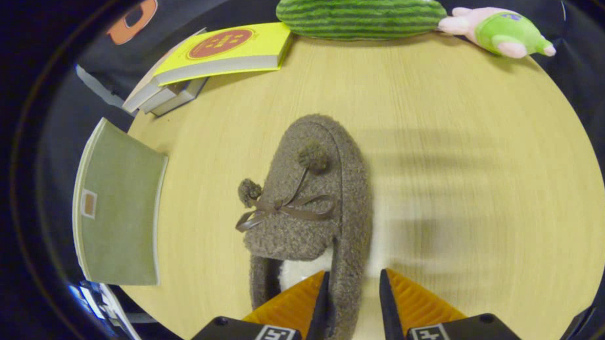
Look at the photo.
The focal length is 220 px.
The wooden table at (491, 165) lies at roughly 6.5 in from the camera.
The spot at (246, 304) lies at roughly 8.0 in from the camera.
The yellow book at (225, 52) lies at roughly 13.0 in from the camera.
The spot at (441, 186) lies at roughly 7.1 in from the camera.
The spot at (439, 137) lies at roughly 7.9 in from the camera.
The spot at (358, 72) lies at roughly 11.2 in from the camera.
